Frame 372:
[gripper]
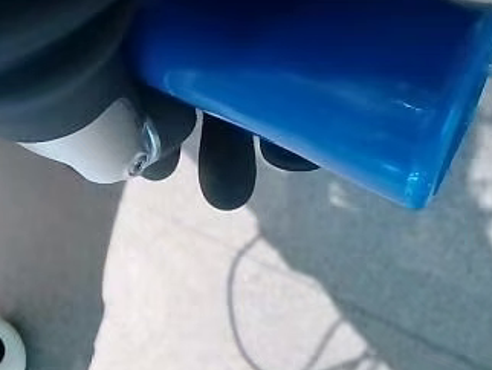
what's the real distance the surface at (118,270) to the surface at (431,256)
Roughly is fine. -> 29 centimeters
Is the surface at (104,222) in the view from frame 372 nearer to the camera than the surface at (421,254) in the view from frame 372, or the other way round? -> the surface at (421,254) in the view from frame 372
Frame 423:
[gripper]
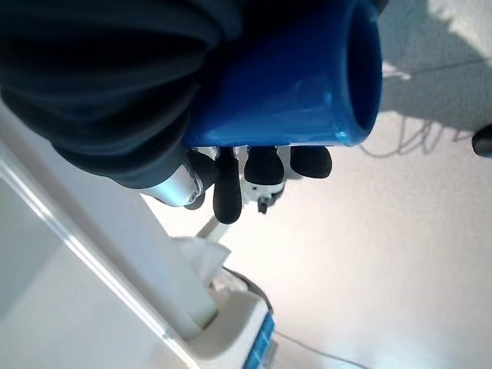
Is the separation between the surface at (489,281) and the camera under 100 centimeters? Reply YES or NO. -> YES
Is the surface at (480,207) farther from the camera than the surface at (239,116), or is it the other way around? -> the surface at (480,207)
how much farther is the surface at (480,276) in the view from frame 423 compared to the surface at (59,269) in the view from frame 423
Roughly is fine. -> 43 centimeters
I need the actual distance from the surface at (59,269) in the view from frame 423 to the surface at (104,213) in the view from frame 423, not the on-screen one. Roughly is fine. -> 4 centimeters
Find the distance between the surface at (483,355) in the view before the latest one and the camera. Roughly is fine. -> 38 centimeters
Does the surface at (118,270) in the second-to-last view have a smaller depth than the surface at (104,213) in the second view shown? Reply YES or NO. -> NO
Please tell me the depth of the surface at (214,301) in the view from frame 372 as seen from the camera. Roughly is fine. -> 45 centimeters
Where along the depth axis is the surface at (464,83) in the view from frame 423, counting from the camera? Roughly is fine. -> 39 centimeters
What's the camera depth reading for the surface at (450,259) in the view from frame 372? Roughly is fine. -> 38 centimeters
